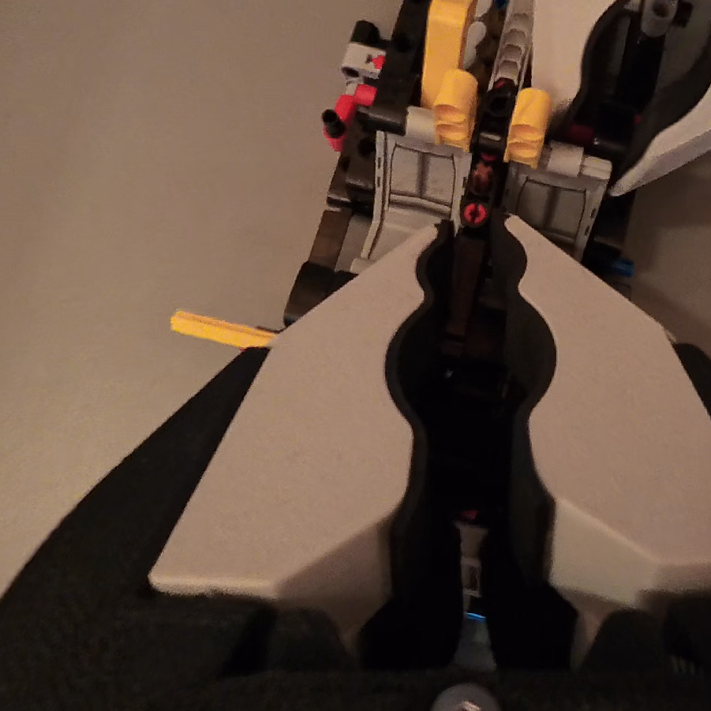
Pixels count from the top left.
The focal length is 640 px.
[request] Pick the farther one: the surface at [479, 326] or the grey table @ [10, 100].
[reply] The grey table @ [10, 100]
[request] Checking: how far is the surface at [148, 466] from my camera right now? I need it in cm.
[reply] ~8.4 cm
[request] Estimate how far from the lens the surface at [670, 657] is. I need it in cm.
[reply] ~5.9 cm
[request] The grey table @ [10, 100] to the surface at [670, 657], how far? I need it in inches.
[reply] ~9.3 in
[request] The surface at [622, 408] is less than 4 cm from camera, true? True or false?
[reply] False
